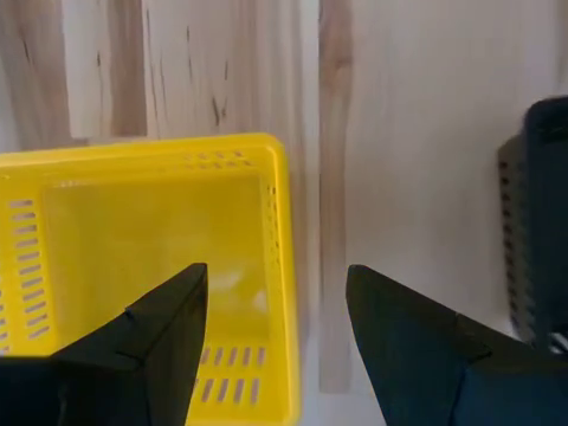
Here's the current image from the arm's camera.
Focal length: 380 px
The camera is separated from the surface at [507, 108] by 0.183 m.
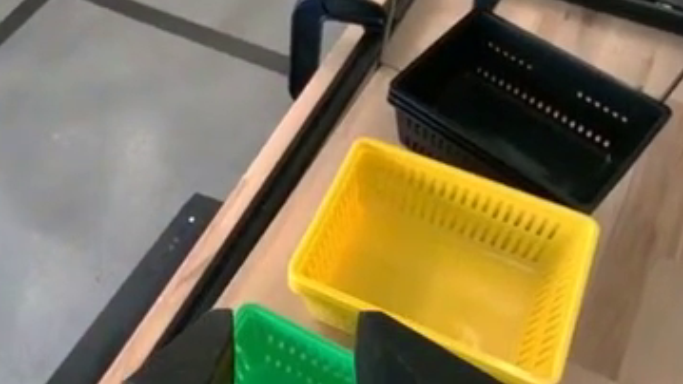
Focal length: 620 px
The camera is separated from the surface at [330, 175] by 0.515 m.
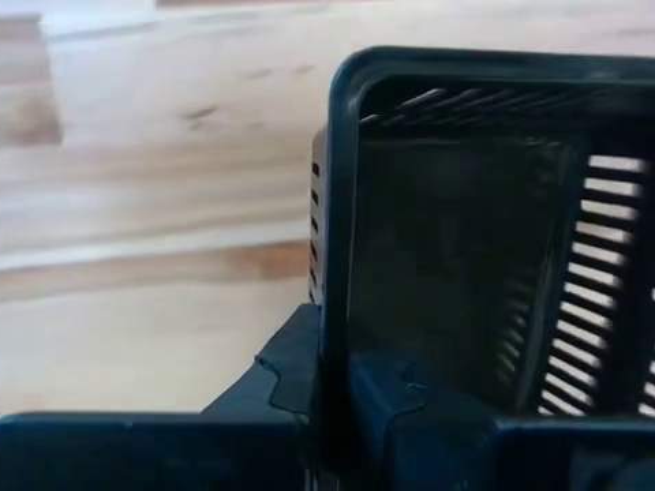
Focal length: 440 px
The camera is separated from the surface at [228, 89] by 0.160 m.
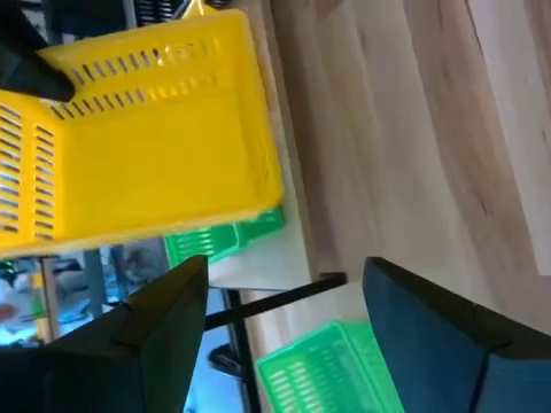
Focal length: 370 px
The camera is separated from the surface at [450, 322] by 0.070 m.
